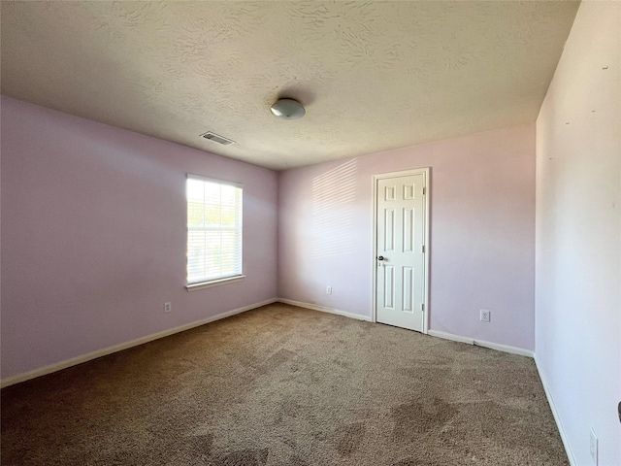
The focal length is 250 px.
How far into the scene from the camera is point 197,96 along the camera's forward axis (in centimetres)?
211

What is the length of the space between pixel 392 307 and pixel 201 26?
347 centimetres

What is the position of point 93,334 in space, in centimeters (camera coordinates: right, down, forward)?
(-223, 104, 259)

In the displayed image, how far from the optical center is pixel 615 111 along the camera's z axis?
96cm

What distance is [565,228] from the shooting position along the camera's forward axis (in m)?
1.57

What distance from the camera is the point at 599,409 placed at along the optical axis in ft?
3.51

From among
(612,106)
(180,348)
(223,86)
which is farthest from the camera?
(180,348)

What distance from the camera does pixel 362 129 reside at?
9.12ft

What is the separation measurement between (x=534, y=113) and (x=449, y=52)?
1.49 metres

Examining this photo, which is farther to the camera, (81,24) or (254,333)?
(254,333)

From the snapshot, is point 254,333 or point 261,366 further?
point 254,333

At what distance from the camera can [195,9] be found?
4.15ft

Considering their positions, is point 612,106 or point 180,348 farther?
point 180,348

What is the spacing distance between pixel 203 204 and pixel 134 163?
0.94m

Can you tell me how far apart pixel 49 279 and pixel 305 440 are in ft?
8.69

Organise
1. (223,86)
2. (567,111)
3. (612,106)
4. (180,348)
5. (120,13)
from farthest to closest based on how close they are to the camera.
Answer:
(180,348)
(223,86)
(567,111)
(120,13)
(612,106)

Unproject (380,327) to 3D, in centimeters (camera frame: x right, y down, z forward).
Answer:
(96, 129, 343)

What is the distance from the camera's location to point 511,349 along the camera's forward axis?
8.82 ft

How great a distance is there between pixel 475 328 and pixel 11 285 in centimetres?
456

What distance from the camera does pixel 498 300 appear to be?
109 inches

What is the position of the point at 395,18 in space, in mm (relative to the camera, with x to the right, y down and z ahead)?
(444, -1118, 1315)

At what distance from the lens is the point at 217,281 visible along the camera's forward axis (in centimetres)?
371

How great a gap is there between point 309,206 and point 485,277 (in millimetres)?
2664
